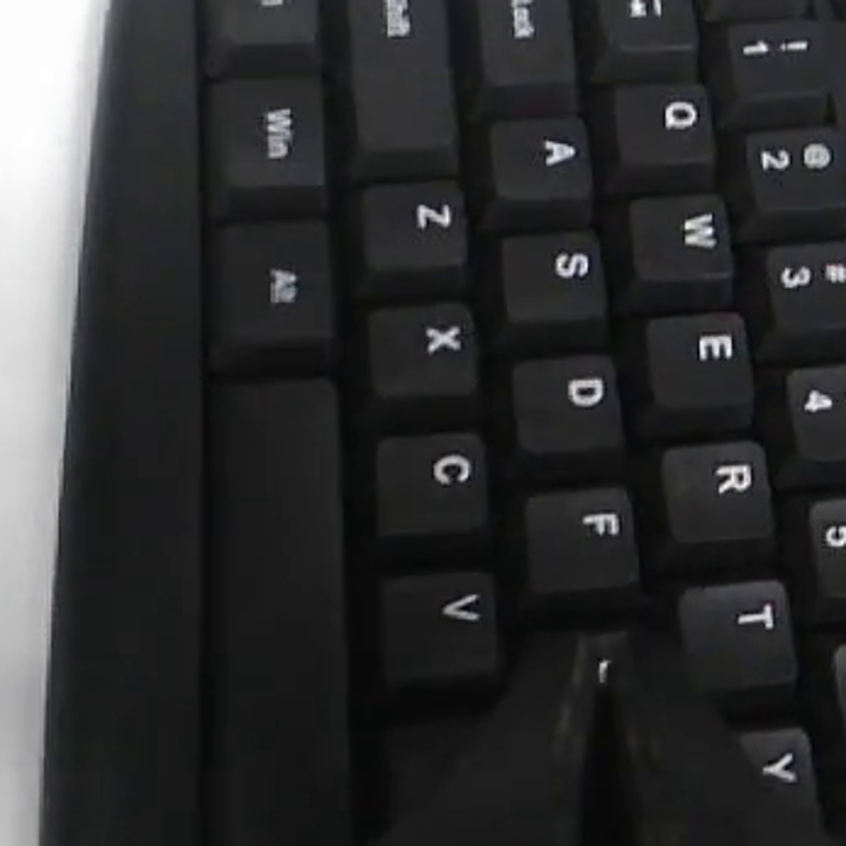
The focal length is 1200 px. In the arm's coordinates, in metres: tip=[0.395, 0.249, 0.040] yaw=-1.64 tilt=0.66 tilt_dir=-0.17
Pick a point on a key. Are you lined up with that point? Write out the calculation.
Key: pixel (264, 125)
Spot straight below the gripper: (574, 790)
Offset right in the picture ≈ -0.047 m
Offset up in the picture ≈ 0.093 m
Picture right, in the arm's axes = (cos(yaw), sin(yaw)) = (cos(-1.64), sin(-1.64)) = (-0.069, -0.998)
Picture up, in the arm's axes = (-sin(yaw), cos(yaw)) = (0.998, -0.069)
Move = offset right × picture right + offset up × picture up = -0.047 × (-0.069, -0.998) + 0.093 × (0.998, -0.069) = (0.096, 0.040) m
Goal = tip + move = (0.395, 0.249) + (0.096, 0.040) = (0.491, 0.289) m
Distance to move = √(0.096² + 0.040²) = 0.104 m
Lined up (within 0.02 m)? 0.104 ≥ 0.02, so no
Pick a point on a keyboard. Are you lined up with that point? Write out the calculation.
Keyboard: pixel (579, 276)
Spot straight below the gripper: (574, 790)
Offset right in the picture ≈ 0.000 m
Offset up in the picture ≈ 0.070 m
Picture right, in the arm's axes = (cos(yaw), sin(yaw)) = (cos(-1.64), sin(-1.64)) = (-0.069, -0.998)
Picture up, in the arm's axes = (-sin(yaw), cos(yaw)) = (0.998, -0.069)
Move = offset right × picture right + offset up × picture up = 0.000 × (-0.069, -0.998) + 0.070 × (0.998, -0.069) = (0.070, -0.005) m
Goal = tip + move = (0.395, 0.249) + (0.070, -0.005) = (0.465, 0.244) m
Distance to move = √(0.070² + (-0.005)²) = 0.070 m
Lined up (within 0.02 m)? 0.070 ≥ 0.02, so no
